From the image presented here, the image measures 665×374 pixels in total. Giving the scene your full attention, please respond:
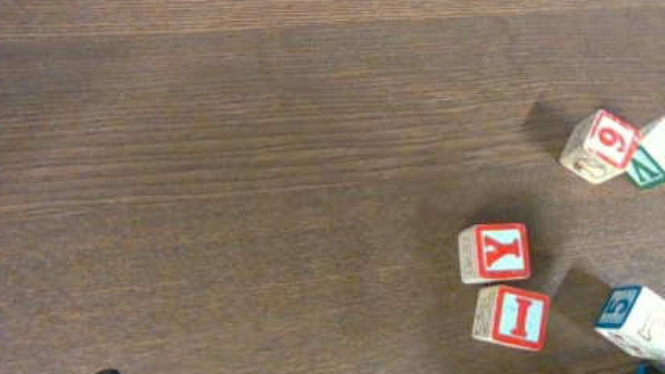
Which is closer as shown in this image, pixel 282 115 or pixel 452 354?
pixel 452 354

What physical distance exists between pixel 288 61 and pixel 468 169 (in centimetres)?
12.9

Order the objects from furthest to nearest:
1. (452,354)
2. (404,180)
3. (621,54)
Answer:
(621,54)
(404,180)
(452,354)

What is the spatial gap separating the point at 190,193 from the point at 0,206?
0.10 m

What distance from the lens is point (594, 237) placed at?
30.8 centimetres

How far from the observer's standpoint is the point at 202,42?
32.5cm

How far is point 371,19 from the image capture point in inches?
13.25

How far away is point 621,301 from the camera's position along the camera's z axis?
0.927 feet

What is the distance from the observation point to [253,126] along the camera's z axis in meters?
0.31

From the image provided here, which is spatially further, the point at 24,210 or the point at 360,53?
the point at 360,53

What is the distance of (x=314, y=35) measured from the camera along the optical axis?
0.33 metres

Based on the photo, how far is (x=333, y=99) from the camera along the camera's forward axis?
0.32 m

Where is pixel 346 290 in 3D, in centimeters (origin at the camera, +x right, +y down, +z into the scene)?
(0.8, 5.9, 29.2)

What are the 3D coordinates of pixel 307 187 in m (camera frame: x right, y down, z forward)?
(-0.013, 0.000, 0.306)

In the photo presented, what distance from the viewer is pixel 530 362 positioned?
0.940 feet

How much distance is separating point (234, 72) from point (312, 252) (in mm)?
118

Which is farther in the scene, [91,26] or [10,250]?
[91,26]

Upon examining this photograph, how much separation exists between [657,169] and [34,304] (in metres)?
0.36

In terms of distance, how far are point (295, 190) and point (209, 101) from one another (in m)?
0.07

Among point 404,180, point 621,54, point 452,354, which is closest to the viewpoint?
point 452,354

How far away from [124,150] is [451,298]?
0.20 meters

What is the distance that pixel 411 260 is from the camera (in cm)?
29.8

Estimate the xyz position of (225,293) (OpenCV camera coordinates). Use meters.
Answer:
(-0.058, 0.059, 0.288)
